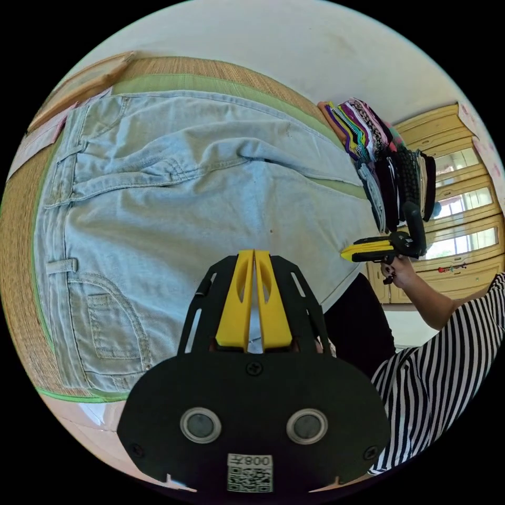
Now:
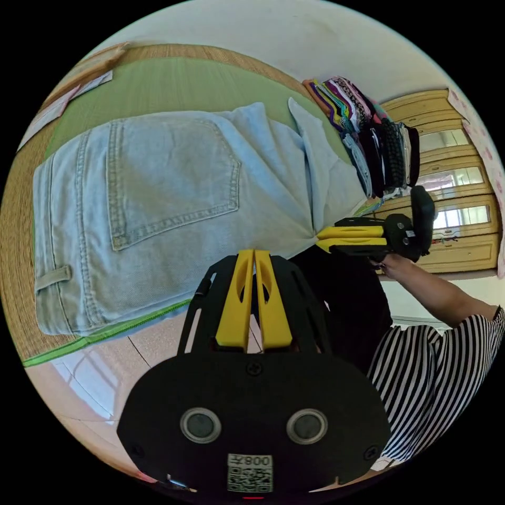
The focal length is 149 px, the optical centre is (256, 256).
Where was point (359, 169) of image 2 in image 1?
[373, 202]
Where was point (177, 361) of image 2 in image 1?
on the gripper
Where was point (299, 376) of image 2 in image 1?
on the gripper
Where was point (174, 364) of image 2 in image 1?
on the gripper
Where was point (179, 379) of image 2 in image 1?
on the gripper
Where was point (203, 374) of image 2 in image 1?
on the gripper
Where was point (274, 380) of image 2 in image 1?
on the gripper
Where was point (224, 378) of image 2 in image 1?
on the gripper
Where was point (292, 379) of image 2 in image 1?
on the gripper
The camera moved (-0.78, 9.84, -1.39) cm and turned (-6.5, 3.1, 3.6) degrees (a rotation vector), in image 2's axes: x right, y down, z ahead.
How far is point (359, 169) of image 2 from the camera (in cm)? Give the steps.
Same point in image 1: (373, 202)
Lens distortion: too large to triangulate
Depth ~ 64.5 cm
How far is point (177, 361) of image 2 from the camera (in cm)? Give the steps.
Same point in image 1: it moves with the camera, so can't triangulate
Depth ~ 4.6 cm
